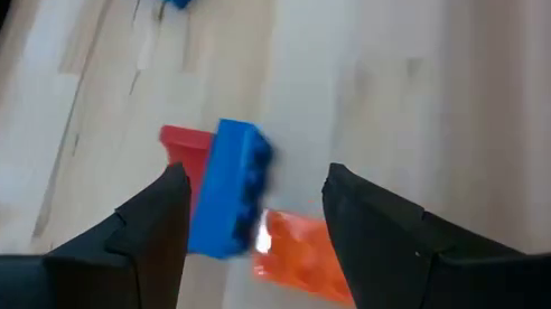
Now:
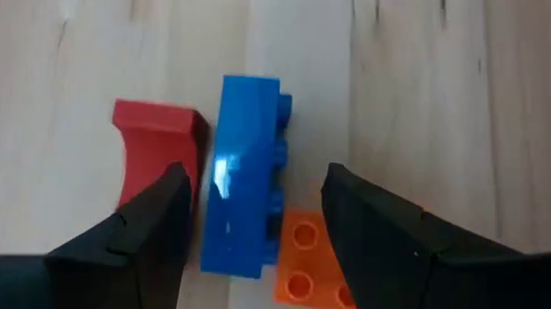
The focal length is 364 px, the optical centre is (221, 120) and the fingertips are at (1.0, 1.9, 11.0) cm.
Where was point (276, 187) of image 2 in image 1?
[248, 198]
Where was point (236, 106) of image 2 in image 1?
[225, 141]
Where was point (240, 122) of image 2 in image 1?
[226, 152]
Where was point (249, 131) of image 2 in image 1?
[231, 159]
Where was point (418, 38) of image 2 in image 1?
[390, 93]
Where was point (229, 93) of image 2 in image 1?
[221, 132]
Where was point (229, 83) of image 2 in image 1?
[223, 125]
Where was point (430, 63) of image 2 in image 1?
[398, 113]
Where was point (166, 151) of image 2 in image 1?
[193, 161]
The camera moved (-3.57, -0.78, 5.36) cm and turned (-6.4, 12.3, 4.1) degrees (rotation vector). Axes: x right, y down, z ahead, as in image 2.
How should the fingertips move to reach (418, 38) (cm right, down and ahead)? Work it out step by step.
In image 1: (390, 93)
Lens distortion: small
Without the rotation = (390, 93) rotated by (6.4, -12.3, -4.1) degrees = (301, 46)
Parallax in x = 301 − 418 = -117 px
Pixels from centre = 301 − 221 = 80 px
Depth = (focal length × move right − pixels from centre × move ahead) ÷ parallax = (364 × (-3.57) − 80 × 5.36) ÷ (-117) = (-1299.48 − 428.8) ÷ (-117) = -1728.28 ÷ (-117) = 14.8 cm
Right of the camera = (x − centre x) × depth ÷ focal length = (418 − 221) × 14.8 ÷ 364 = 8.0 cm
Down from the camera = (y − centre y) × depth ÷ focal length = (38 − 120) × 14.8 ÷ 364 = -3.3 cm
From the fingertips = (right, down, depth) − fingertips = (8.0, -3.3, 14.8) − (1.0, 1.9, 11.0) = (7.0, -5.2, 3.8) cm
Between the fingers? no
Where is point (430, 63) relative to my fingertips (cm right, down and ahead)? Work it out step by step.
In image 1: (398, 113)
Lens distortion: small
Without the rotation = (398, 113) rotated by (6.4, -12.3, -4.1) degrees = (308, 65)
Parallax in x = 308 − 430 = -122 px
Pixels from centre = 308 − 221 = 87 px
Depth = (focal length × move right − pixels from centre × move ahead) ÷ parallax = (364 × (-3.57) − 87 × 5.36) ÷ (-122) = (-1299.48 − 466.32) ÷ (-122) = -1765.8 ÷ (-122) = 14.5 cm
Right of the camera = (x − centre x) × depth ÷ focal length = (430 − 221) × 14.5 ÷ 364 = 8.3 cm
Down from the camera = (y − centre y) × depth ÷ focal length = (63 − 120) × 14.5 ÷ 364 = -2.3 cm
From the fingertips = (right, down, depth) − fingertips = (8.3, -2.3, 14.5) − (1.0, 1.9, 11.0) = (7.3, -4.2, 3.5) cm
Between the fingers? no
